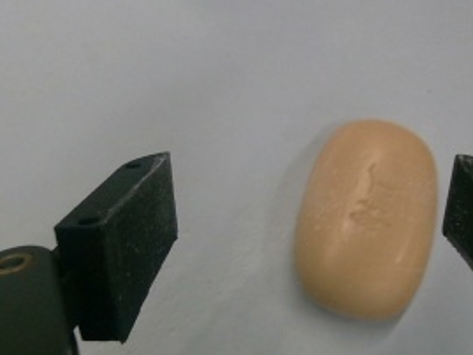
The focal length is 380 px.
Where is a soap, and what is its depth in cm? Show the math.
Position in the image: (368, 218)
Opposite edges: (342, 313), (394, 123)
Apparent size = √((394 - 342)² + (313 - 123)²) = 197 px
True size ≈ 8.9 cm
Distance from the camera = focal length · true size / apparent size = 380 · 8.9 / 197 = 17.2 cm
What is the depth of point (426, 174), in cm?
16.7
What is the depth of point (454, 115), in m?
0.21
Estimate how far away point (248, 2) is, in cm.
23.7
